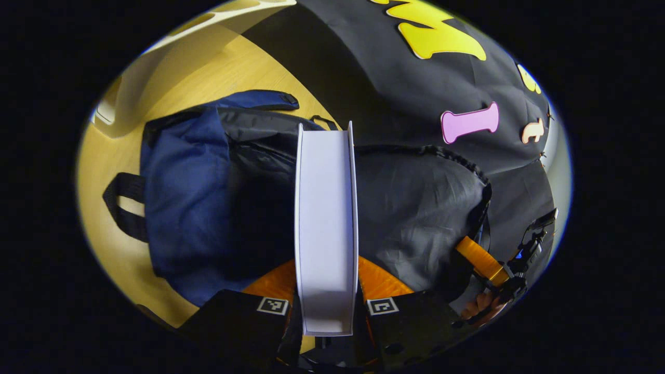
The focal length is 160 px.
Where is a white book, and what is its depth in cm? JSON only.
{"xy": [324, 223], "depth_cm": 10.2}
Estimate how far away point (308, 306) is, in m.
0.084
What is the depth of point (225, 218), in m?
0.143
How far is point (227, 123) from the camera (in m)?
0.143
